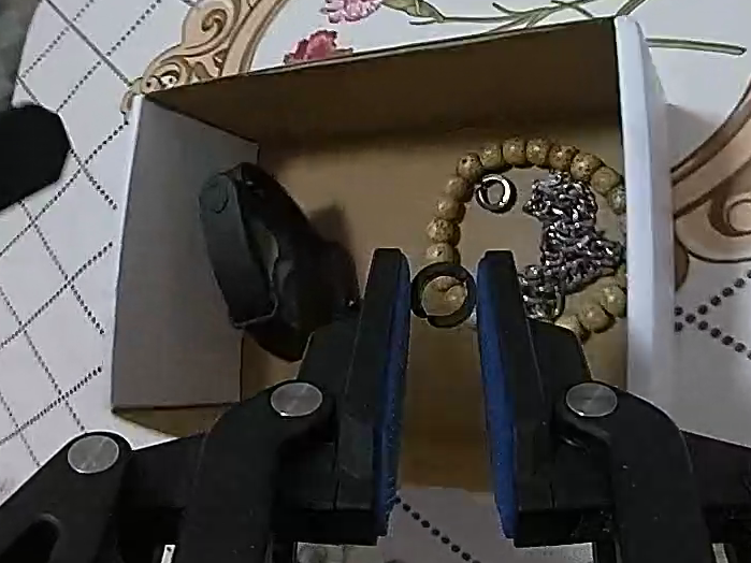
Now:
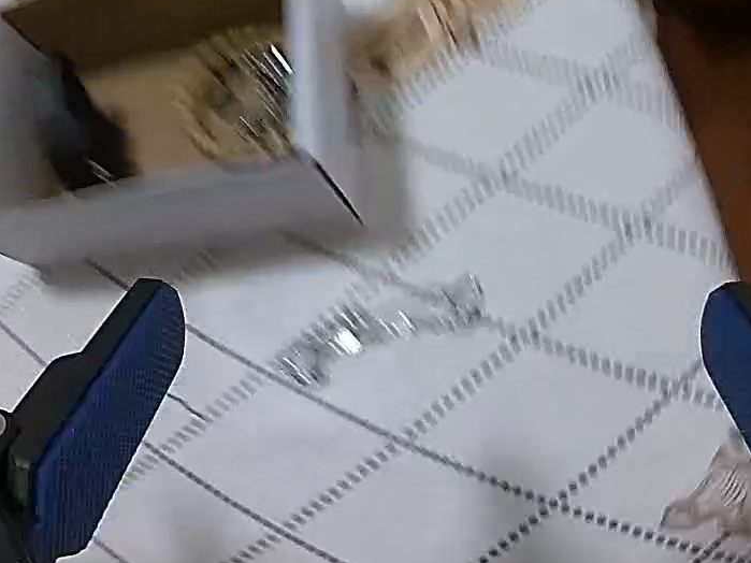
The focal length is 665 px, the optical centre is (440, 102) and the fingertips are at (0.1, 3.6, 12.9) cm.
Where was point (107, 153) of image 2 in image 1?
[322, 292]
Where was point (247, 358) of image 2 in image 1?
out of view
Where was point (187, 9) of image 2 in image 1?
[447, 101]
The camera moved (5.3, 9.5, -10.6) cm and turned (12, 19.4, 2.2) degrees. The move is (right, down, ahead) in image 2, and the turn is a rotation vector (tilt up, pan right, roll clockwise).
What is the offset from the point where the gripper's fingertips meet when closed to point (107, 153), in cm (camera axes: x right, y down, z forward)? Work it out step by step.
Match in image 1: (322, 292)
Lens distortion: noticeable, but triangulation still works here
With the camera's turn undone = (322, 292) rotated by (-12, -19.4, -2.2) degrees = (50, 506)
Parallax in y = 506 − 153 = 353 px
Pixels from centre = 506 − 102 = 404 px
Depth = (focal length × move down − pixels from centre × move ahead) ÷ parallax = (665 × 9.5 − 404 × (-10.6)) ÷ 353 = (6317.5 − (-4282.4)) ÷ 353 = 10599.9 ÷ 353 = 30.0 cm
Right of the camera ≈ -16.6 cm
Down from the camera ≈ 2.5 cm
Offset = (right, down, depth) − fingertips = (-16.6, 2.5, 30.0) − (0.1, 3.6, 12.9) = (-16.7, -1.1, 17.1) cm
Would the fingertips close on that exact spot? no
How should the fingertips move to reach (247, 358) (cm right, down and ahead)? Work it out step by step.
Match in image 1: out of view, so can't triangulate
Depth ≈ 25.4 cm
Right of the camera ≈ -8.1 cm
Down from the camera ≈ 10.7 cm
Offset = (right, down, depth) − fingertips = (-8.1, 10.7, 25.4) − (0.1, 3.6, 12.9) = (-8.2, 7.1, 12.5) cm
Would the fingertips close on that exact spot? no
